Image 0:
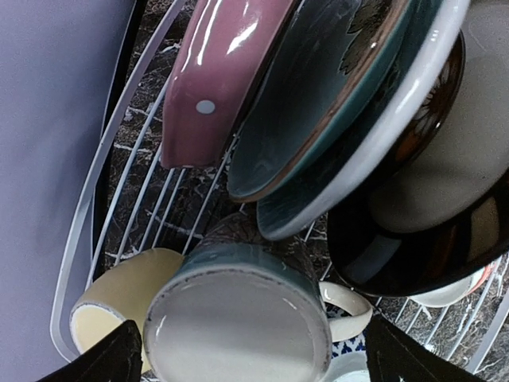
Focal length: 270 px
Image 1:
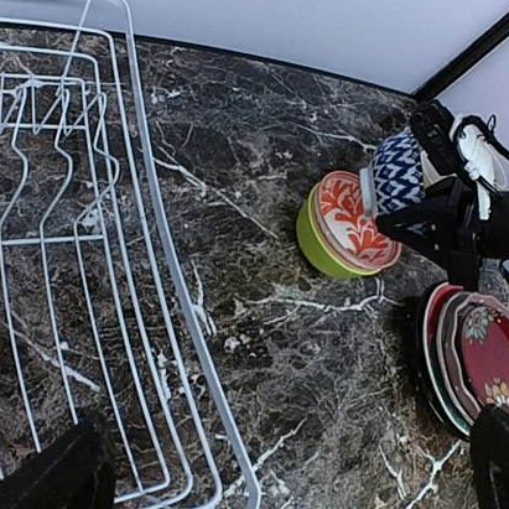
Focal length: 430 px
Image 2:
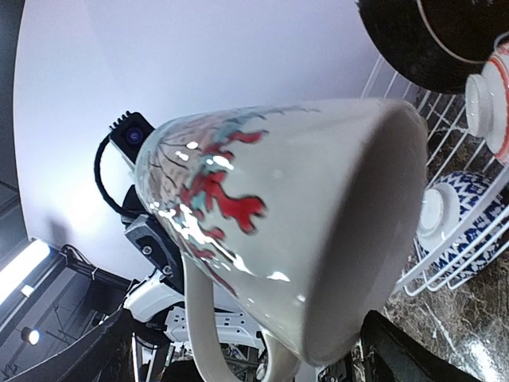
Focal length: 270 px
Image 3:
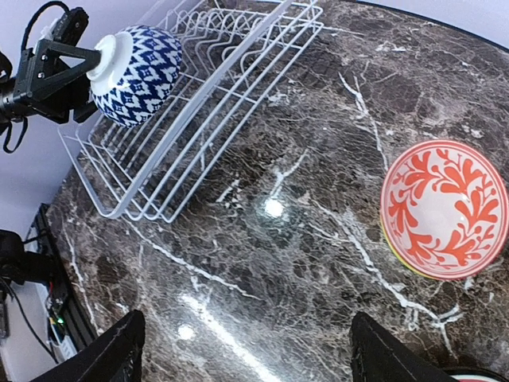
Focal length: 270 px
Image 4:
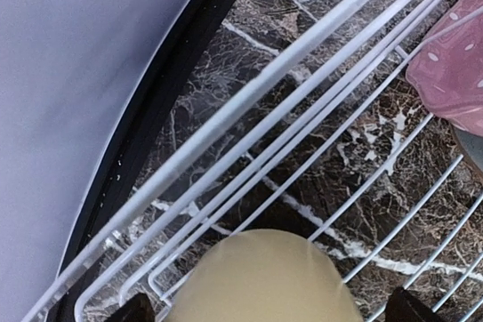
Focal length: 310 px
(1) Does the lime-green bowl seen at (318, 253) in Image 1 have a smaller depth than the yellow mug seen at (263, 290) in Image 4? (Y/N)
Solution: N.
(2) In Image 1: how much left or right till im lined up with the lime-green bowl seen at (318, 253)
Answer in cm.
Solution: right: 3.0
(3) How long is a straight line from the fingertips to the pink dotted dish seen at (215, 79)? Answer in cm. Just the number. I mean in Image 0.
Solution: 9.2
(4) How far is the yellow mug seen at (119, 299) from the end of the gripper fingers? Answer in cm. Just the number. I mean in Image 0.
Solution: 9.3
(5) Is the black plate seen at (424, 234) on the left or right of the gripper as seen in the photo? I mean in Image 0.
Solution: right
